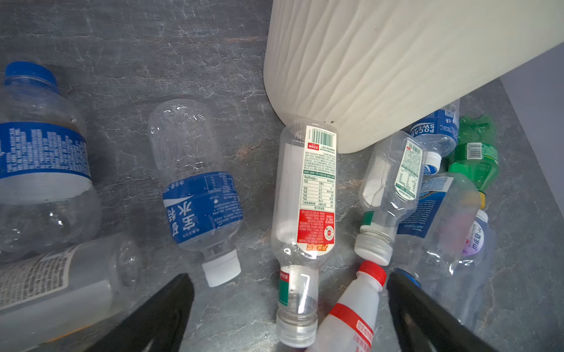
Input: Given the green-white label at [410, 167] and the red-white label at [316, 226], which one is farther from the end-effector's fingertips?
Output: green-white label
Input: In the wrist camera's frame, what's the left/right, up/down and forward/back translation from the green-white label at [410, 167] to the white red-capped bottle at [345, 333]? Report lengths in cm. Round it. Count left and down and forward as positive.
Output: [+10, +15, -6]
